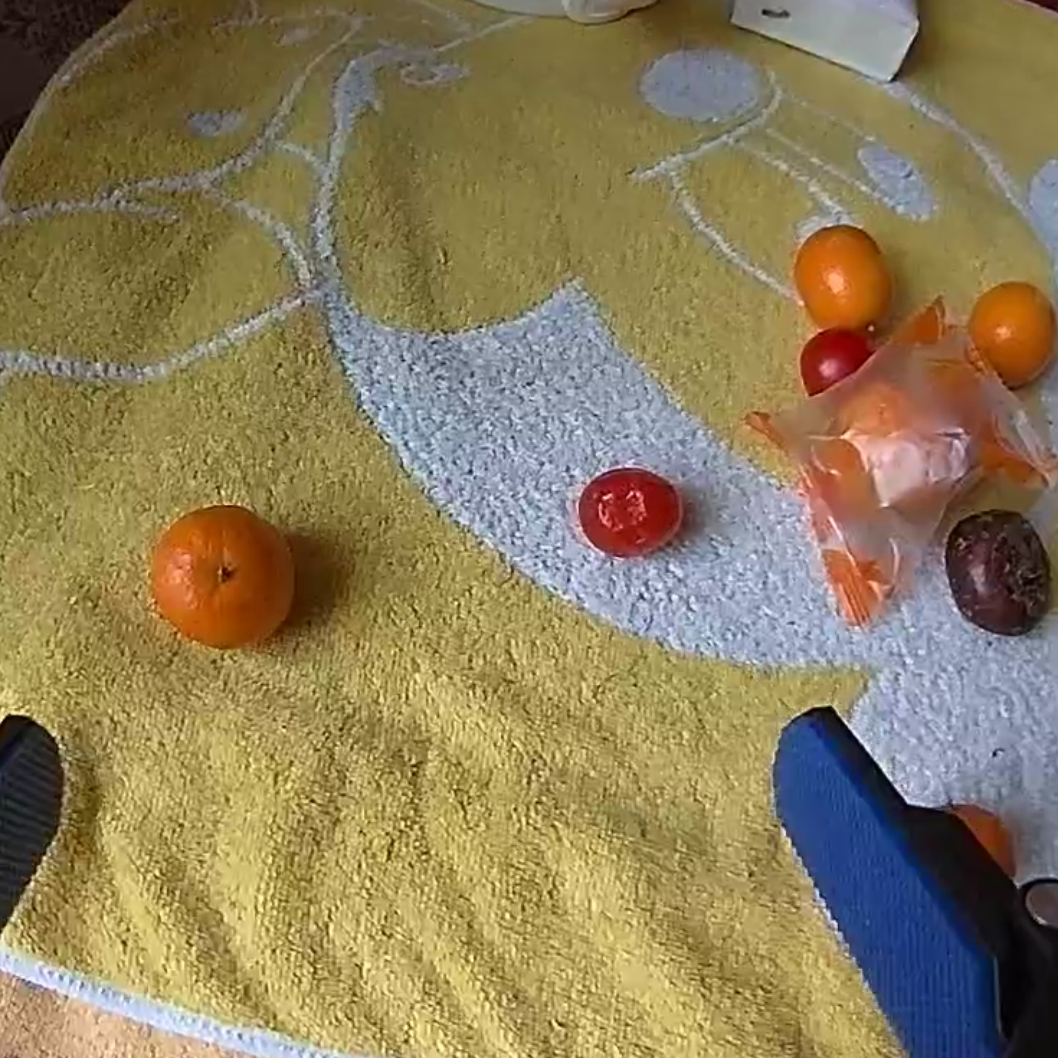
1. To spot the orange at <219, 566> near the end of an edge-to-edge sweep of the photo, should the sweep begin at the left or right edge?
right
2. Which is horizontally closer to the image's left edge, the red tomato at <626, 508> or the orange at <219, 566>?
the orange
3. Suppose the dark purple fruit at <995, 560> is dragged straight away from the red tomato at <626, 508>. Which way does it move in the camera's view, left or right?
right
